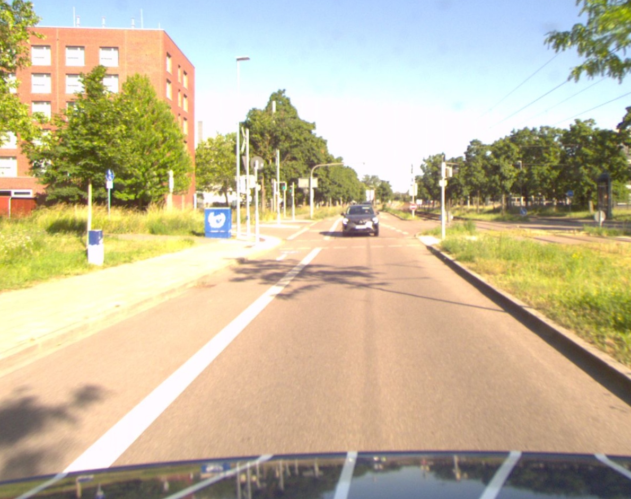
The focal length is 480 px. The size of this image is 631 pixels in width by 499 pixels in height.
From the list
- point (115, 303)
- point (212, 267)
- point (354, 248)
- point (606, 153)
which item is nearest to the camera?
point (115, 303)

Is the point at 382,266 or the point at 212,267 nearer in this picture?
the point at 382,266

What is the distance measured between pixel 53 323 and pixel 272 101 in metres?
48.3

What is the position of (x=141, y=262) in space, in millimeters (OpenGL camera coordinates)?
(-4843, -312, -14138)

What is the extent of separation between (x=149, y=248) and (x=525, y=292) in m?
13.5

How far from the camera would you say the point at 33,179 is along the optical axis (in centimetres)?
5060

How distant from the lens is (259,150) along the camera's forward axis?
4493 cm

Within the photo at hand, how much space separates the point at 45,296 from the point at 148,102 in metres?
39.8

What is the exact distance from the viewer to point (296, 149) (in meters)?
50.2

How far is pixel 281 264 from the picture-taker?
1459 cm

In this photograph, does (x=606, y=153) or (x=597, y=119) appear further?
(x=597, y=119)

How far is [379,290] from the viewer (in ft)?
29.7

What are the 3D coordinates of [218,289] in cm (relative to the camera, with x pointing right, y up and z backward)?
(-202, -82, -1055)

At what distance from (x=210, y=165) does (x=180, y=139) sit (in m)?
31.9

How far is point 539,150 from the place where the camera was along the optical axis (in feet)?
229

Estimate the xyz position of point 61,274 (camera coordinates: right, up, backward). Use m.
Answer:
(-5.51, -0.51, -11.16)

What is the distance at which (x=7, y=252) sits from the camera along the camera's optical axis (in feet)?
42.5

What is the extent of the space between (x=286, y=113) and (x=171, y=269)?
41.2 m

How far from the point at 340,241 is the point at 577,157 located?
46050 millimetres

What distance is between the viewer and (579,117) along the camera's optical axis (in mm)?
53394

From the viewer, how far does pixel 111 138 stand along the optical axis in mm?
15174

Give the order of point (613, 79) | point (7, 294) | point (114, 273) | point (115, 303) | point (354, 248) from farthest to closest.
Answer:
point (354, 248)
point (114, 273)
point (7, 294)
point (115, 303)
point (613, 79)

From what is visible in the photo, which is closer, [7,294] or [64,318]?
[64,318]
